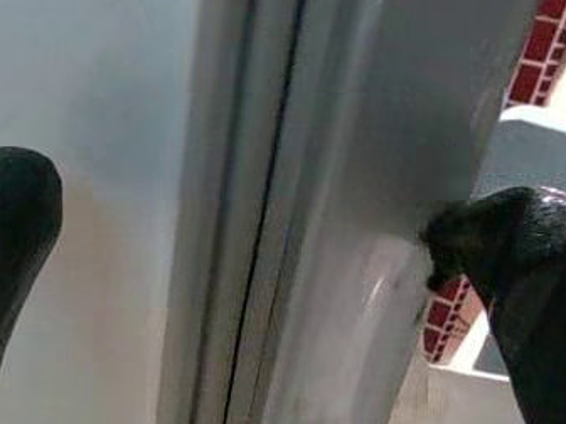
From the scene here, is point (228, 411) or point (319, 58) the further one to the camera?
point (228, 411)

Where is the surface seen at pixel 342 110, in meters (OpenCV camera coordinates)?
(0.008, -0.013, 0.091)

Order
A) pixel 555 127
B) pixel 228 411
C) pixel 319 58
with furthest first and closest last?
pixel 555 127
pixel 228 411
pixel 319 58

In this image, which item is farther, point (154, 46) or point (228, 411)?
point (228, 411)

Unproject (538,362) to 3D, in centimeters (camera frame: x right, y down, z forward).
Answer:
(3.1, 1.8, 8.9)

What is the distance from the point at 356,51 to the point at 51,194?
4.5 centimetres

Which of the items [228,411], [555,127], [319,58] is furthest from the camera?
[555,127]

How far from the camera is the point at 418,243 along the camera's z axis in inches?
5.33

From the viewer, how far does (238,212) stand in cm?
10.0

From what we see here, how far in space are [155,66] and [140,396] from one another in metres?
0.065

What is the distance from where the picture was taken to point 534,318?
0.090 m

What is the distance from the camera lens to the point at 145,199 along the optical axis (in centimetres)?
10.1

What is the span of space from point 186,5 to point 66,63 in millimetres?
25

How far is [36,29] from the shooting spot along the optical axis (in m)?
0.095

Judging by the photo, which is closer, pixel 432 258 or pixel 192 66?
pixel 192 66

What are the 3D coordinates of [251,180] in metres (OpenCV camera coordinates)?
(-0.005, -0.004, 0.097)

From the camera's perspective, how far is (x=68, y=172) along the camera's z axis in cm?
10.6

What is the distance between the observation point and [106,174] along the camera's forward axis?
0.338 feet

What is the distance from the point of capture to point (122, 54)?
3.61 inches

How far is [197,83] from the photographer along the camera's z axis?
8.7 centimetres

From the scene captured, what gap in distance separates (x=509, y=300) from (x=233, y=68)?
4.9cm
